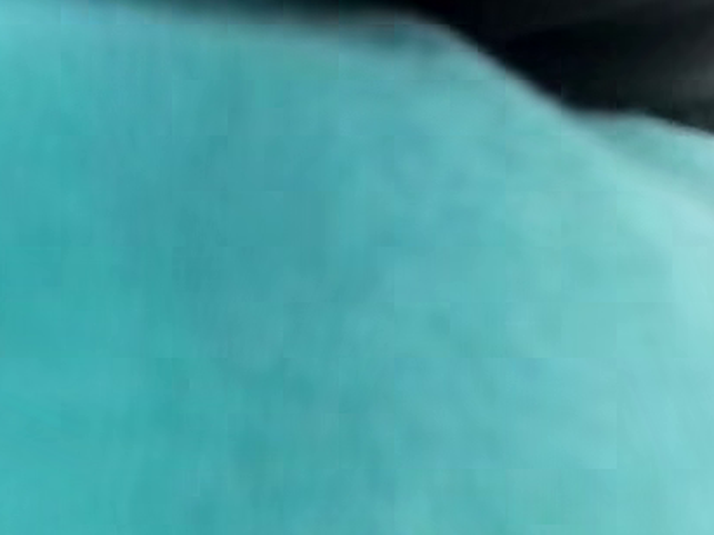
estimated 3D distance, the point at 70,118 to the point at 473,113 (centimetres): 5
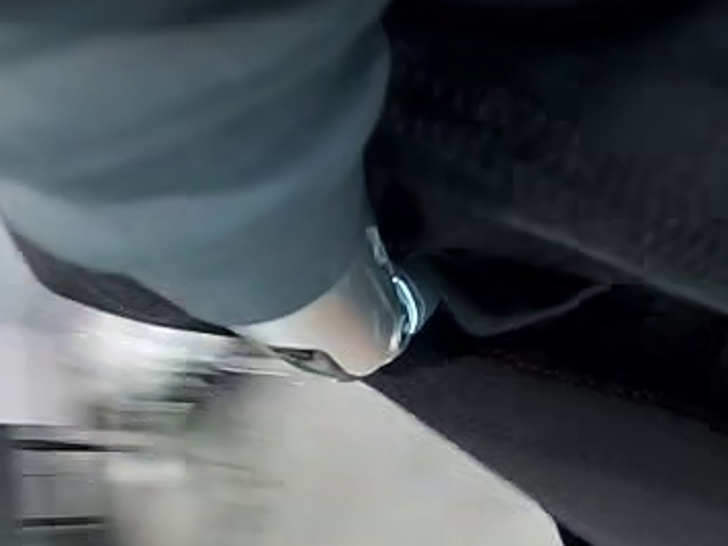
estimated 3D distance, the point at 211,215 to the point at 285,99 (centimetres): 2
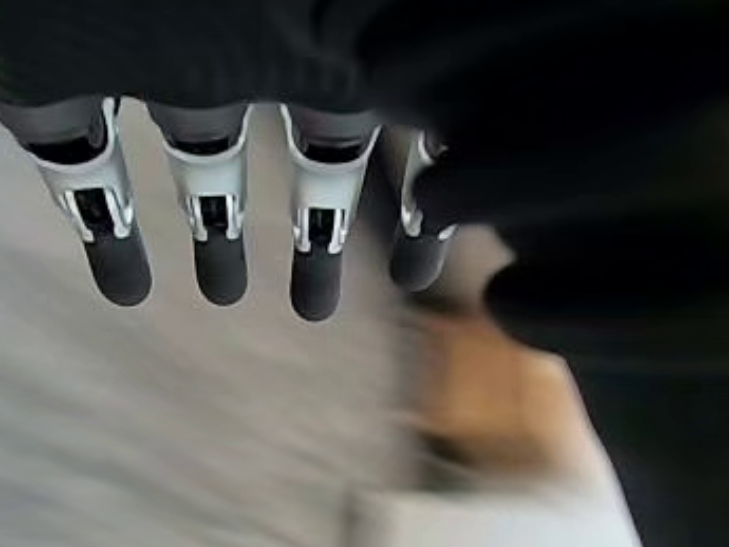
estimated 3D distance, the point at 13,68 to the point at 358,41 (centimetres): 4
